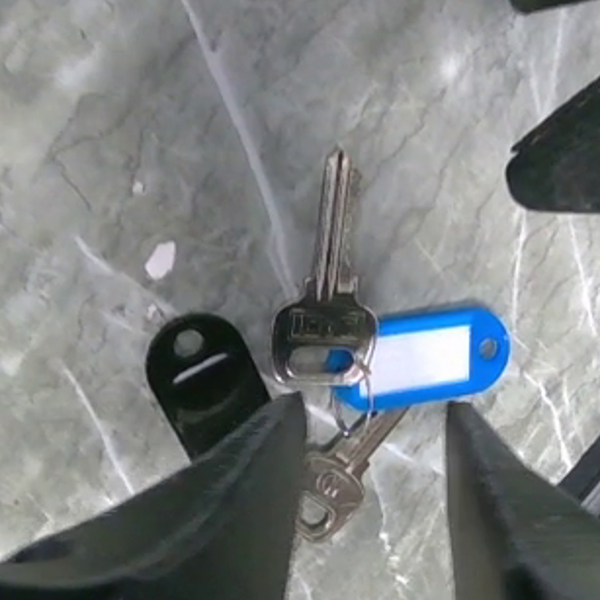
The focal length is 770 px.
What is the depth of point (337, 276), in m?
0.175
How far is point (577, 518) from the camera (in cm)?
8.8
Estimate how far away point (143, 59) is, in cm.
14.3
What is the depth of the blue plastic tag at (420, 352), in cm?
19.7
